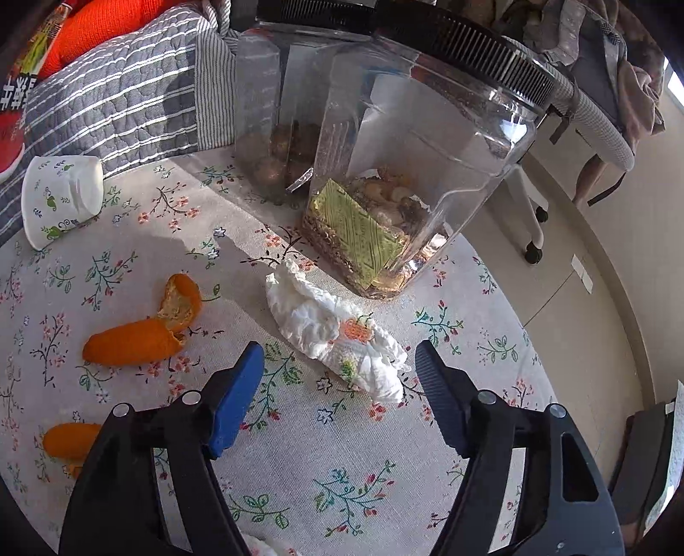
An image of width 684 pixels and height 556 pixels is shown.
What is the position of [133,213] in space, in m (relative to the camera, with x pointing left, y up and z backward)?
(0.168, 0.053, -0.158)

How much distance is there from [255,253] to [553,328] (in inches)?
31.33

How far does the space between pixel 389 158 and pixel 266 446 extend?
0.154 meters

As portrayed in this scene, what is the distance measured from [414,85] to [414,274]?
0.383 feet

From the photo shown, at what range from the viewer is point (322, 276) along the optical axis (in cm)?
17.1

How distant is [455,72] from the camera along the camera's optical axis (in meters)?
0.062

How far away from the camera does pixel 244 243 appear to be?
169mm

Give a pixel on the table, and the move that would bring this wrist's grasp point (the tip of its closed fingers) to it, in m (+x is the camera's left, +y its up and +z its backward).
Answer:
(299, 471), offset (0.023, -0.063, 0.019)

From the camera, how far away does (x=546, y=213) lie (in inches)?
31.36

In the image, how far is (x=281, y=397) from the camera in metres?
0.129

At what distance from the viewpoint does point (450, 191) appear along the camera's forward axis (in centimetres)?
10.3

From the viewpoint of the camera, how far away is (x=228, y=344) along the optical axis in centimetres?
13.5

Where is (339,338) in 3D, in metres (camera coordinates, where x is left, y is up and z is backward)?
(0.001, -0.029, -0.127)

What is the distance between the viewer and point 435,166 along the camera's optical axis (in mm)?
96

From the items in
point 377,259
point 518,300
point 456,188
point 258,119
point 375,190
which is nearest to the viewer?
point 456,188

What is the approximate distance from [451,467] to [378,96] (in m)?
0.203

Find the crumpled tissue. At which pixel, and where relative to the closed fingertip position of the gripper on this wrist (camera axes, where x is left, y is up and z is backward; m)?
(338, 334), offset (0.003, 0.010, 0.003)

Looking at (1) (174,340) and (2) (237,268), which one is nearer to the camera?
(1) (174,340)

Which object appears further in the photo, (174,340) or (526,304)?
(526,304)
